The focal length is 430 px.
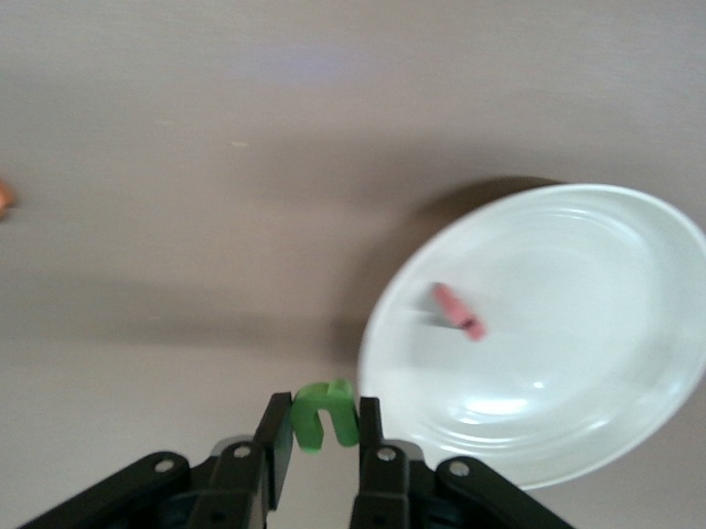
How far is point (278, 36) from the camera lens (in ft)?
0.589

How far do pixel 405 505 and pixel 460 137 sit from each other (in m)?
0.164

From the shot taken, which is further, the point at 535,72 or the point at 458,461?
the point at 535,72

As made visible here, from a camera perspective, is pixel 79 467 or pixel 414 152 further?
pixel 79 467

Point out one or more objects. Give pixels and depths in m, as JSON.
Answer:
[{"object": "beige plate", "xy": [617, 420], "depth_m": 0.268}]

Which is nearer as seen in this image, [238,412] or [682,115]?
[682,115]

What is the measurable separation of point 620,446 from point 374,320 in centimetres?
18.9

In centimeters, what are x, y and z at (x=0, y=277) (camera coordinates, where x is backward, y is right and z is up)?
(-20.9, -17.6, -0.5)

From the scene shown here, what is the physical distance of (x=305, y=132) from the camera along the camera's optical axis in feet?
0.643

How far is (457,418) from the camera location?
0.267 m

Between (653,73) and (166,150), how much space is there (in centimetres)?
23.1

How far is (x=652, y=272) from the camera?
0.763 ft

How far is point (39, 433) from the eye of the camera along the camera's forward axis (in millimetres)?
249

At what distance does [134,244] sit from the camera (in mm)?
209

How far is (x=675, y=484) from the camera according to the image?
0.318 meters

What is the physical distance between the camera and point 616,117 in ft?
0.678

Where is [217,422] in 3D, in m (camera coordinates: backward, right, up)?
(-0.258, -0.084, -0.095)

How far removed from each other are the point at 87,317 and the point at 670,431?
37.8 centimetres
